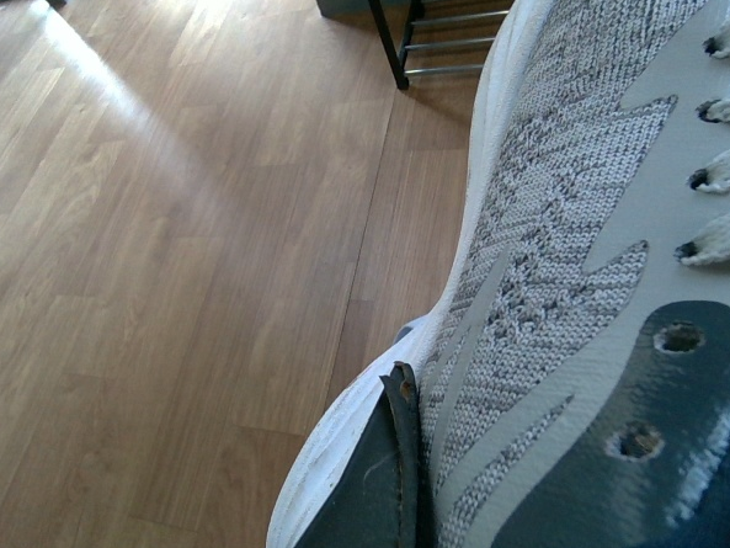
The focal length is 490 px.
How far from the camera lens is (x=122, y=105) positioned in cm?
122.1

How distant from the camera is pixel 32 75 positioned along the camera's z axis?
4.724ft

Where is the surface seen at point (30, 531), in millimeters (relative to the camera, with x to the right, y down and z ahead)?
(-540, 415, 797)

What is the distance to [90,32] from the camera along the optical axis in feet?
4.73

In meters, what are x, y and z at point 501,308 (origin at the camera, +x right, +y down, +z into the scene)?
(0.022, 0.006, 0.079)

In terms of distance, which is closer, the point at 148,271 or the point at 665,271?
the point at 665,271

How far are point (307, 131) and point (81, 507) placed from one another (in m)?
0.76

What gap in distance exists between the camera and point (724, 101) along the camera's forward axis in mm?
72

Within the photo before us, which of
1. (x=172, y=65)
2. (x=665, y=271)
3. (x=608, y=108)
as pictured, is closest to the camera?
(x=665, y=271)

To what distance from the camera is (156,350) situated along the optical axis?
0.86 metres

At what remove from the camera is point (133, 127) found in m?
1.16

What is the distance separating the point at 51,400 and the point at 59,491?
0.17 metres

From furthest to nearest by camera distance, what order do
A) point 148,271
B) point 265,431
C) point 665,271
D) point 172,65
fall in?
point 172,65 → point 148,271 → point 265,431 → point 665,271

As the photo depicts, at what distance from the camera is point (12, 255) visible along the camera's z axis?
3.634 feet

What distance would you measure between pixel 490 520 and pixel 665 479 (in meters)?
0.02

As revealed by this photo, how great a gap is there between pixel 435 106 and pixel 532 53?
82.6 centimetres

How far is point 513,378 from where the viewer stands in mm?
69

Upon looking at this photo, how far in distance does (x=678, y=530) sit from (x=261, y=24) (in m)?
1.35

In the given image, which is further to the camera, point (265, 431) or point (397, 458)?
point (265, 431)

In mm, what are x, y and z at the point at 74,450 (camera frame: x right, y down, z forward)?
(-492, 298, 834)

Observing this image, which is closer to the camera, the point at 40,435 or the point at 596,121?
the point at 596,121

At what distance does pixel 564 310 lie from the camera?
7.0 centimetres

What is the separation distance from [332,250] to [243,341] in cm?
21.0
